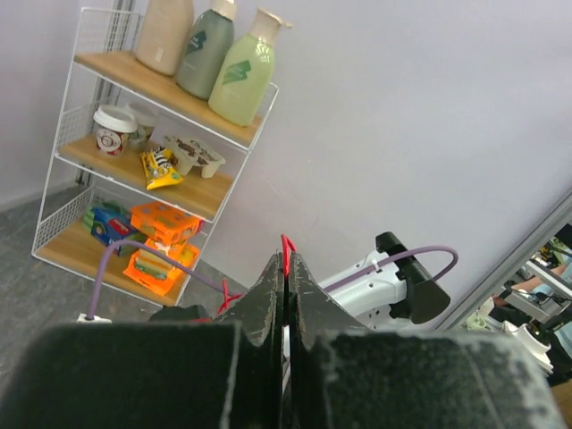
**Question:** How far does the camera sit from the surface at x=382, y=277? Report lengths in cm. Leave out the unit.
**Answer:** 44.2

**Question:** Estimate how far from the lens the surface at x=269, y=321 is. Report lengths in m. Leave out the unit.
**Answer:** 0.078

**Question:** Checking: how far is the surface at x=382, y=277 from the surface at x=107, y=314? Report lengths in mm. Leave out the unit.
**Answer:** 533

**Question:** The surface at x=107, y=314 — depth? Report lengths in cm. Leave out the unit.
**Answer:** 67.0

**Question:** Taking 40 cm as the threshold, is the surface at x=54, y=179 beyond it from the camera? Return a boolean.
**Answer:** true

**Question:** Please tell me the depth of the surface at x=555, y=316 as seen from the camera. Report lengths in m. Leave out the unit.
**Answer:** 0.942

